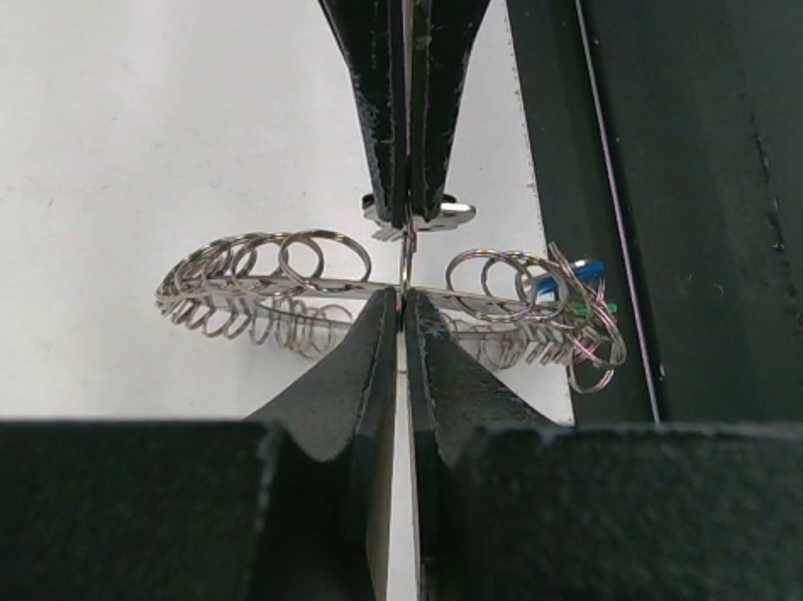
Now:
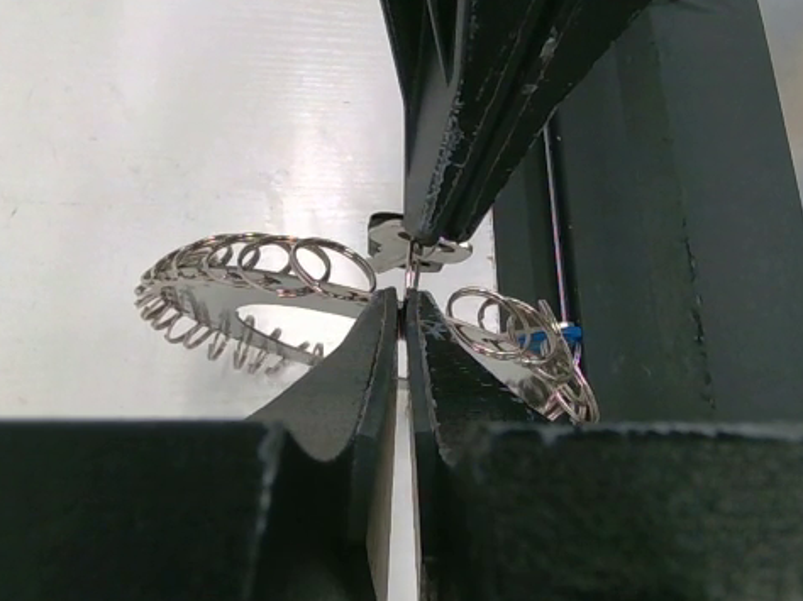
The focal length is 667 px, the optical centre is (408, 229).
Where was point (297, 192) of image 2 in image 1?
[319, 143]
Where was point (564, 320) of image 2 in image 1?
[621, 244]
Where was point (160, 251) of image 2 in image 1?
[190, 223]
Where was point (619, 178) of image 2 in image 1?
[670, 77]
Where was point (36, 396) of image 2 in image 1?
[96, 378]
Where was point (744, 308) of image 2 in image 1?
out of view
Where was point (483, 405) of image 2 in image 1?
on the gripper
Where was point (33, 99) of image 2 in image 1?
[51, 88]
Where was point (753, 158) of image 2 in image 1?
out of view
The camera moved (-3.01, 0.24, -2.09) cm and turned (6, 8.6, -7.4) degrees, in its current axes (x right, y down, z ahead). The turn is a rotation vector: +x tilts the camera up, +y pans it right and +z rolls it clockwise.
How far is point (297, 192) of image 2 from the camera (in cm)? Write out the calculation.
Same point in image 1: (319, 143)
Lens distortion: small
Without the rotation = (319, 143) rotated by (-6, -8.6, 7.4) degrees = (223, 194)
Disparity in x = 223 - 297 = -74 px
Pixels from centre = 223 - 408 = -185 px
Depth = (focal length * move right - pixels from centre * move ahead) / disparity = (667 * (-3.01) - (-185) * (-2.09)) / (-74) = (-2007.67 - 386.65) / (-74) = -2394.32 / (-74) = 32.4 cm
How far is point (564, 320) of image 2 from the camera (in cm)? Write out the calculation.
Same point in image 1: (621, 244)
Lens distortion: small
Without the rotation = (621, 244) rotated by (-6, -8.6, 7.4) degrees = (509, 333)
Disparity in x = 509 - 564 = -55 px
Pixels from centre = 509 - 408 = 101 px
Depth = (focal length * move right - pixels from centre * move ahead) / disparity = (667 * (-3.01) - 101 * (-2.09)) / (-55) = (-2007.67 - (-211.09)) / (-55) = -1796.58 / (-55) = 32.7 cm
